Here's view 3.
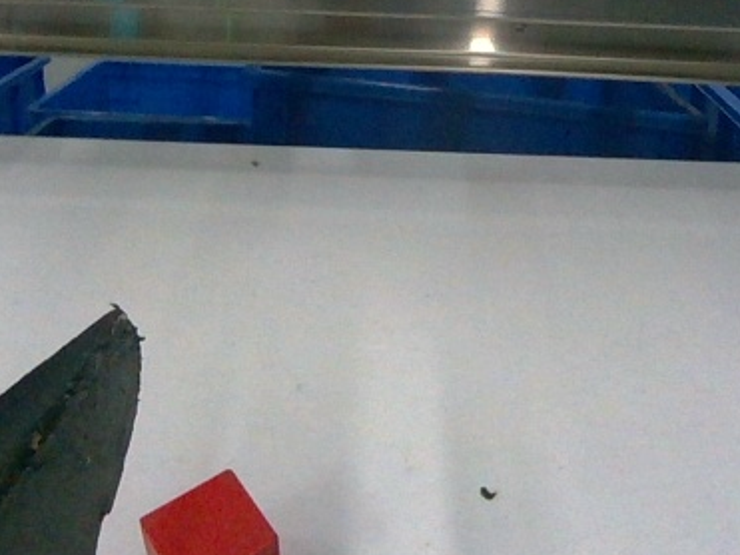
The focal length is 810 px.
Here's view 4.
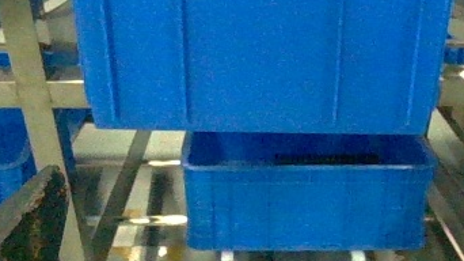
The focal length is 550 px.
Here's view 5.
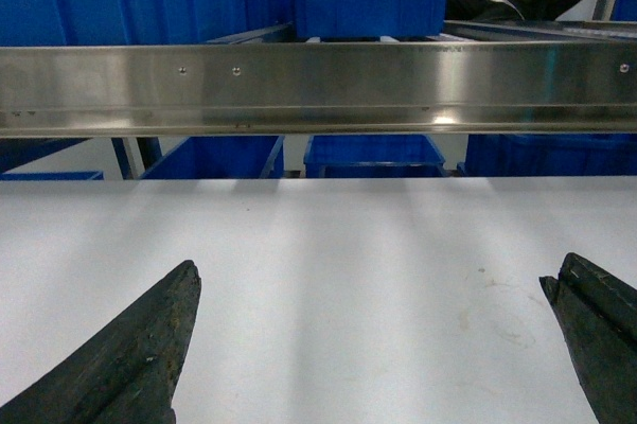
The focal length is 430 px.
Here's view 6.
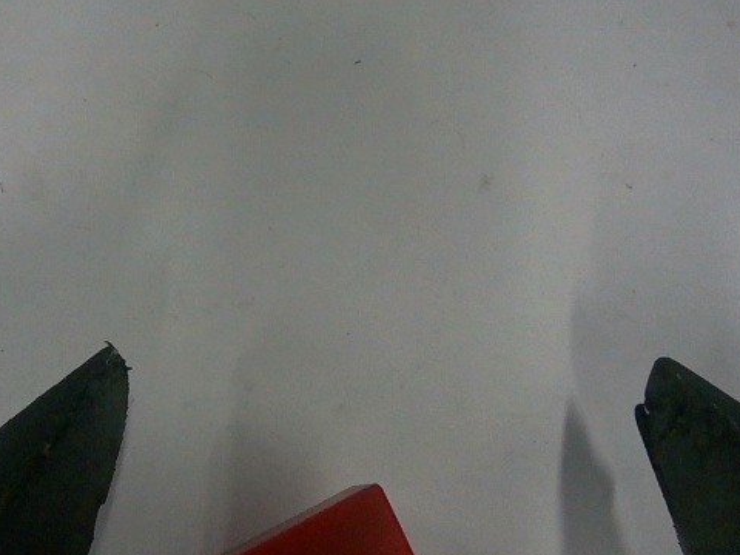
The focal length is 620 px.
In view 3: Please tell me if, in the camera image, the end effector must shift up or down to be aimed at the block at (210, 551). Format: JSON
{"answer": "down"}
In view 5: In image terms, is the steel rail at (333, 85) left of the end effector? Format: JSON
{"answer": true}
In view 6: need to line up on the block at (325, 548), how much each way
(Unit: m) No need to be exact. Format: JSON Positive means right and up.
{"right_m": -0.01, "up_m": -0.01}
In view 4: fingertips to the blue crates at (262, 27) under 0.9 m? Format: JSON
{"answer": true}
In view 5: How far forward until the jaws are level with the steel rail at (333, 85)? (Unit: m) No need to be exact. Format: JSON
{"answer_m": 0.37}
